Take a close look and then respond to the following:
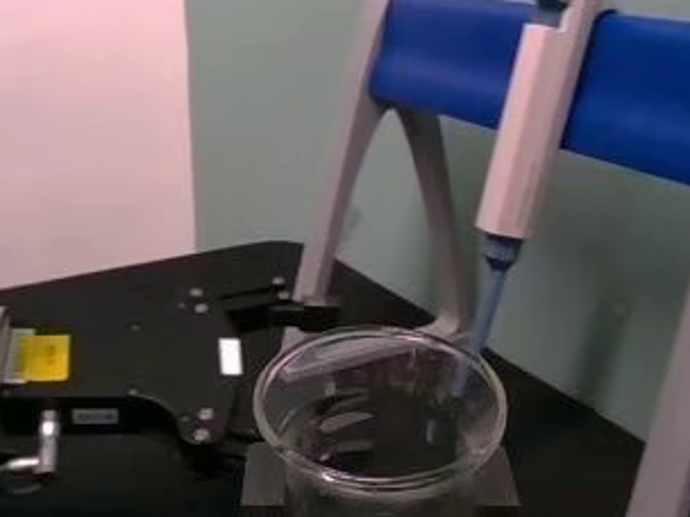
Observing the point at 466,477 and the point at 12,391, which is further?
the point at 12,391

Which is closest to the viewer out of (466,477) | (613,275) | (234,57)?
(466,477)

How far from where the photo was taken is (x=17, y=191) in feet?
3.46

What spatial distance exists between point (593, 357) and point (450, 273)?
0.403ft

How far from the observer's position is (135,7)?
3.429 ft

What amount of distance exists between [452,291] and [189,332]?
1.053 ft

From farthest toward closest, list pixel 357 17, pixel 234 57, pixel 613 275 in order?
pixel 234 57 → pixel 357 17 → pixel 613 275

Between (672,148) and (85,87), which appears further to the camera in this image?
(85,87)

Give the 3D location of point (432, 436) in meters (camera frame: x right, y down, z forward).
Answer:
(0.017, 0.034, 0.176)

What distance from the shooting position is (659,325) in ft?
1.81

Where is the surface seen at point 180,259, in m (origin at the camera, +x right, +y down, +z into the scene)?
(-0.156, 0.000, 0.847)

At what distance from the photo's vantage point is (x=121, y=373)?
0.37m

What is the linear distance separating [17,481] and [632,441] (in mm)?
379

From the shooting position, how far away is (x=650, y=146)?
15.60 inches

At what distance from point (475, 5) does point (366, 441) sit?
36.7cm

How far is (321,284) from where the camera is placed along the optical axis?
59.5 centimetres

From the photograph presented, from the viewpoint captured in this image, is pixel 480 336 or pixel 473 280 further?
pixel 473 280

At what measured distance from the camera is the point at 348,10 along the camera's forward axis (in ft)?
2.54

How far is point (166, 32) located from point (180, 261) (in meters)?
0.36

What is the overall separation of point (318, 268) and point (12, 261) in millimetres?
626

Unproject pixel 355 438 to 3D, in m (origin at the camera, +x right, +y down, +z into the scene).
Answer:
(0.002, 0.035, 0.179)

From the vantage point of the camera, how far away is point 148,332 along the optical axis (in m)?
0.39

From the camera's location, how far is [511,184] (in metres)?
0.43
